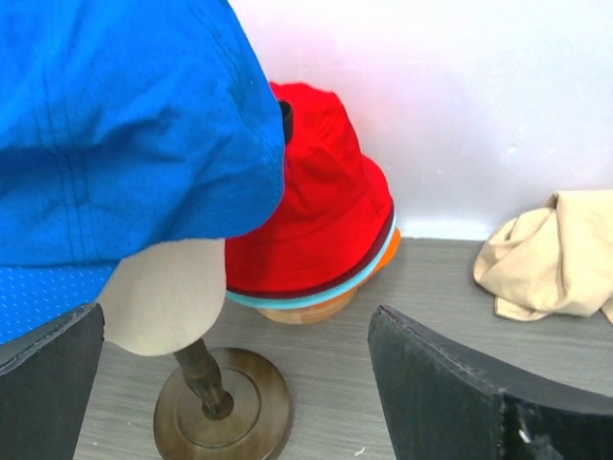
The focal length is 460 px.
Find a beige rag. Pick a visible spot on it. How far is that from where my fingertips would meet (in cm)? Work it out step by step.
Where the fingertips would meet: at (232, 314), depth: about 14.9 cm
Beige rag: at (586, 253), depth: about 46.8 cm
Ahead = object depth - fingertip depth = 46.8 - 14.9 = 31.9 cm
Right of the fingertips: about 36.0 cm
Down from the fingertips: about -2.3 cm
Total distance = sqrt(ahead^2 + right^2 + down^2) = sqrt(31.9^2 + 36.0^2 + (-2.3)^2) = 48.2 cm
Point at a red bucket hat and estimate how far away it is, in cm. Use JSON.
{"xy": [322, 211], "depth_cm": 43.4}
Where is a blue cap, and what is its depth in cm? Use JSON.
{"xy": [63, 148], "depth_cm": 16.9}
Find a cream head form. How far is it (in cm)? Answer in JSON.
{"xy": [164, 301], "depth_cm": 28.6}
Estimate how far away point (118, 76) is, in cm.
16.3
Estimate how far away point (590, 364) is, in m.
0.463
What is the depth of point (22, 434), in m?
0.095
